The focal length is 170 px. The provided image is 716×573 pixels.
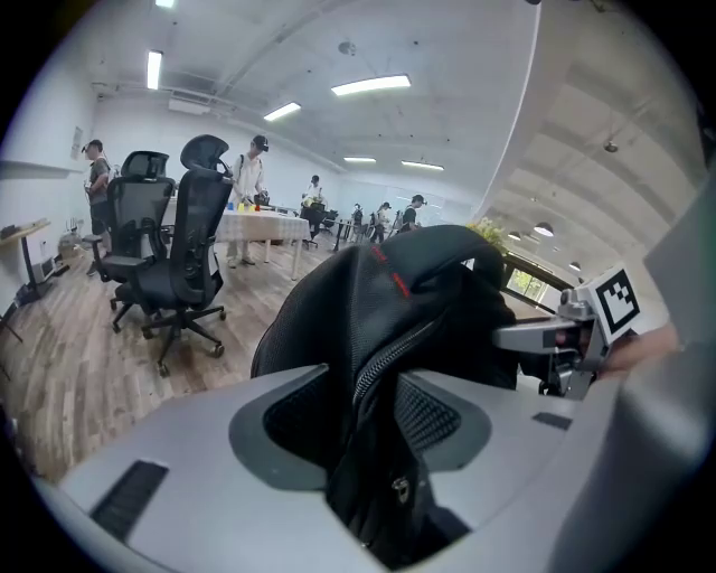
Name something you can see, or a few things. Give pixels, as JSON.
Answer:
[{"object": "bag", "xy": [414, 303]}]

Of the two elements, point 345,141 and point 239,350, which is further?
point 345,141

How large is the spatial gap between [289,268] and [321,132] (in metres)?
5.152

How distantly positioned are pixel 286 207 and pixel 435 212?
492.5 centimetres

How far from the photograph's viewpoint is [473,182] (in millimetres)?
4201

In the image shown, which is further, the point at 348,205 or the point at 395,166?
the point at 348,205

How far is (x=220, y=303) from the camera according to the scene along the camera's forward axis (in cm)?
123.7

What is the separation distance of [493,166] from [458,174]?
114.3 cm

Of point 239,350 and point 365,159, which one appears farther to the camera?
point 365,159

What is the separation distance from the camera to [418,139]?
3.816m

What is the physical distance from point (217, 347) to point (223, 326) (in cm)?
27.3

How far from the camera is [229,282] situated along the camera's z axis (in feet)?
5.180

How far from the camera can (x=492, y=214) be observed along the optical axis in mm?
5412

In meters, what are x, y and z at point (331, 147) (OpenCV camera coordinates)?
(-0.998, -4.871, 4.911)

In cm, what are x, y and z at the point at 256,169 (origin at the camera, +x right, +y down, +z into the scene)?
(-128.1, -144.5, 165.9)

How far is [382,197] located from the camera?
560.6 centimetres

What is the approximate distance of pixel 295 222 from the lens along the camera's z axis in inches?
66.33

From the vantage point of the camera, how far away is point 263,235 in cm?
142.2
